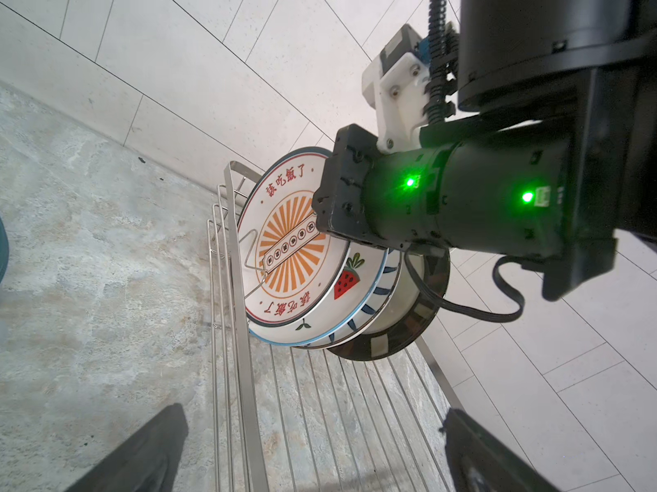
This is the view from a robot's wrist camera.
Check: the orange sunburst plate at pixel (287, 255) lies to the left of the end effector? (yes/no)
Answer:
Yes.
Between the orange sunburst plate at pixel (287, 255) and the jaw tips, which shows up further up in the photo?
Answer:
In the photo, the orange sunburst plate at pixel (287, 255) appears further up.
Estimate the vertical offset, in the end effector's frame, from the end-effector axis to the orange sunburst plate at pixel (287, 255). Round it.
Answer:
The gripper should go 4 centimeters down.
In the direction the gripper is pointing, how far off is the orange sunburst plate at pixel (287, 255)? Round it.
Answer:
21 centimeters along the approach axis.
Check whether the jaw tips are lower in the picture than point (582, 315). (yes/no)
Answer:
Yes.
